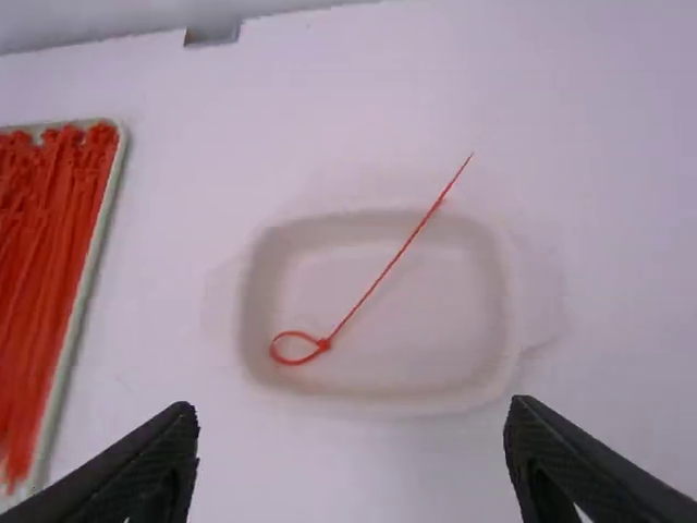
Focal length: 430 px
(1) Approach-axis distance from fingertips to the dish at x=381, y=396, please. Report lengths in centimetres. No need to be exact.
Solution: 15
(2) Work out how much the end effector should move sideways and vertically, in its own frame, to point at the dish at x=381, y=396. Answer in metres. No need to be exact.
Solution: right 0.02 and down 0.13
